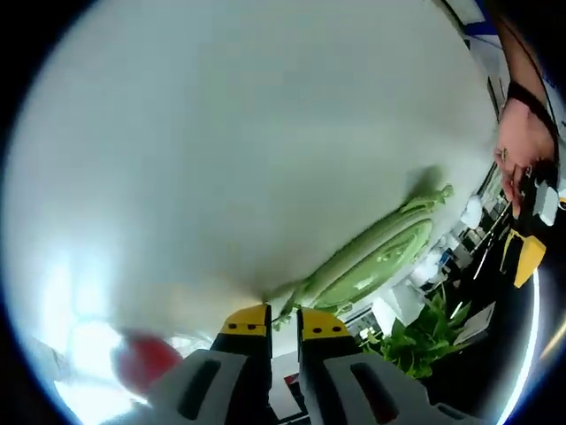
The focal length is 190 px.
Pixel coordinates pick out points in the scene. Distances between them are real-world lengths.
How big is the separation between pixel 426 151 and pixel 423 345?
0.492 metres

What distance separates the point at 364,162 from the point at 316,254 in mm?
54

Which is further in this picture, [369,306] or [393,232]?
[369,306]

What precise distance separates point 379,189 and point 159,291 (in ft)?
0.372

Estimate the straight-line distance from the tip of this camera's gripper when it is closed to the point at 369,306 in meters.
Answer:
0.489

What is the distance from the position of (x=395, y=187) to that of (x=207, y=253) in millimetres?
93

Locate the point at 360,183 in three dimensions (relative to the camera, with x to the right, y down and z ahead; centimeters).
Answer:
(2.8, -1.4, 7.2)

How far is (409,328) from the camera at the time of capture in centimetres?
35.5

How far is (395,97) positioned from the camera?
48 mm

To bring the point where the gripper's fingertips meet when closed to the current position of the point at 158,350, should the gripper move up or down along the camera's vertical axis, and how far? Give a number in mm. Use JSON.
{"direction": "down", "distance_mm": 43}

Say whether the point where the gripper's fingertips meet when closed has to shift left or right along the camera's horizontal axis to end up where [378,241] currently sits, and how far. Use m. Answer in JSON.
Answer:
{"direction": "right", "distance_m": 0.041}

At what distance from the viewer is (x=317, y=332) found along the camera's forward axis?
0.255ft

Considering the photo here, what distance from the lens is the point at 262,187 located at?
2.11 inches

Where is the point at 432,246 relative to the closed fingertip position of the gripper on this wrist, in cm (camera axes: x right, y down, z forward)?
(32.8, 1.1, 22.7)

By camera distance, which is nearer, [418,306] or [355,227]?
[355,227]

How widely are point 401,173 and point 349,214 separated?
0.035 metres

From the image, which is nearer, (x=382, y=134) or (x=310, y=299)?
(x=382, y=134)

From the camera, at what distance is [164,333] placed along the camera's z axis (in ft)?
0.320

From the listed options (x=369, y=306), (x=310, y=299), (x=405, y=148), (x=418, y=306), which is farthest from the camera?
(x=369, y=306)

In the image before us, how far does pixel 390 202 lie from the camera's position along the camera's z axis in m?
0.096

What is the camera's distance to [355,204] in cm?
8.1

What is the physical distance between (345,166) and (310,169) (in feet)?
0.046

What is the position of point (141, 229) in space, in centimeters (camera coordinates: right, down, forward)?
(-4.5, 0.3, 4.3)

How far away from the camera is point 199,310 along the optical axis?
0.297 feet

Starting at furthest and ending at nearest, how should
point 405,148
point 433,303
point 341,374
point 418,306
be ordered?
point 418,306
point 433,303
point 405,148
point 341,374

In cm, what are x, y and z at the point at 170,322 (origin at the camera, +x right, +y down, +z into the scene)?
(-7.8, 6.7, 8.9)

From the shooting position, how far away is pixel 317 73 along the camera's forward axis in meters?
0.035
